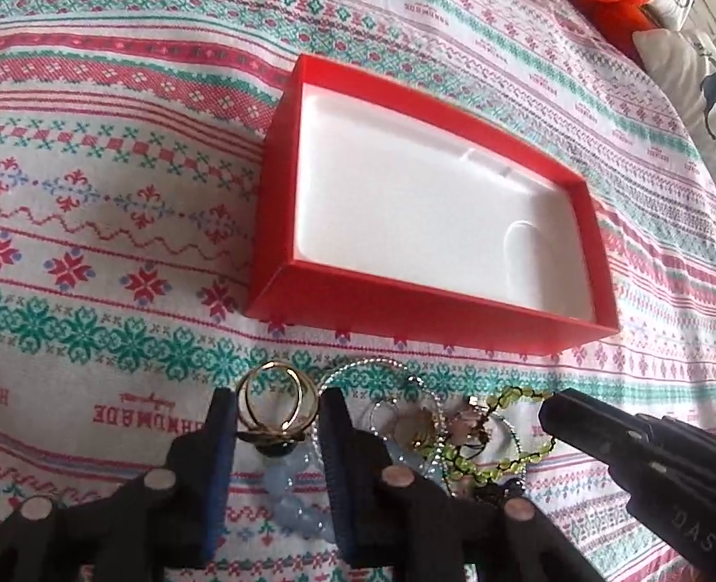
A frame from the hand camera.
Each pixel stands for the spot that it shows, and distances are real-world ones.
- How far does the spot at x=286, y=263 sit from the spot at x=16, y=24?
- roughly 21.7 centimeters
- Which of these is closer to the viewer: the spot at x=261, y=343 or the spot at x=286, y=263?
- The spot at x=286, y=263 is nearer the lens.
- Which one is closer up, the spot at x=208, y=416 or the spot at x=349, y=545?
- The spot at x=349, y=545 is the nearer one.
- How far away from the viewer does the spot at x=16, y=24 sit?
- Looks like 13.0 centimeters.
- Compare the spot at x=0, y=216 with the spot at x=255, y=151: which one is closer to the camera?
- The closer one is the spot at x=0, y=216.
- Estimate the true distance between the spot at x=255, y=151 and the spot at x=261, y=343.
- That's roughly 9.1 centimeters.
